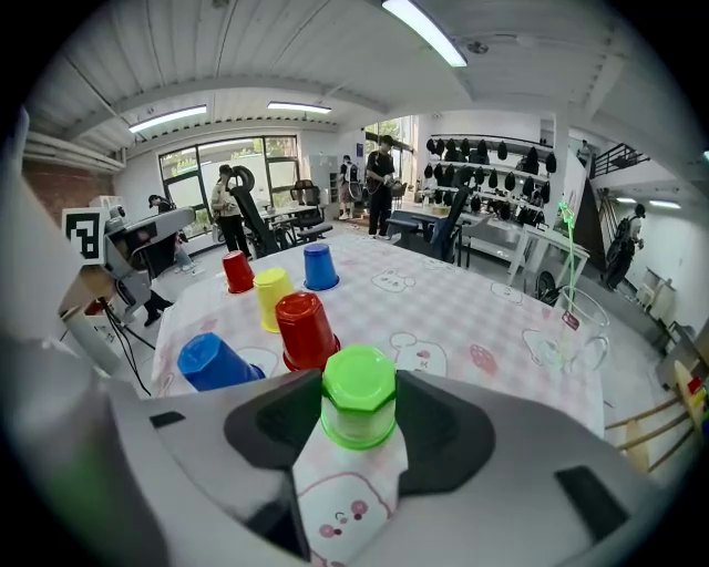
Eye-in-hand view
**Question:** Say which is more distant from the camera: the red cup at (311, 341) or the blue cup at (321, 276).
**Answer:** The blue cup, I'd say.

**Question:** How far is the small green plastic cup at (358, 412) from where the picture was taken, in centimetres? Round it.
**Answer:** The depth is 8 centimetres.

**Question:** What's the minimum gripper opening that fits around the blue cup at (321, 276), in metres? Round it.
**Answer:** That'd be about 0.05 metres.

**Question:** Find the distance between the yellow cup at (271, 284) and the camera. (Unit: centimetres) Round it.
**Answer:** Roughly 20 centimetres from the viewpoint.

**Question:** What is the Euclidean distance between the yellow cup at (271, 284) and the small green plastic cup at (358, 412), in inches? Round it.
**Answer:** My estimate is 7 inches.

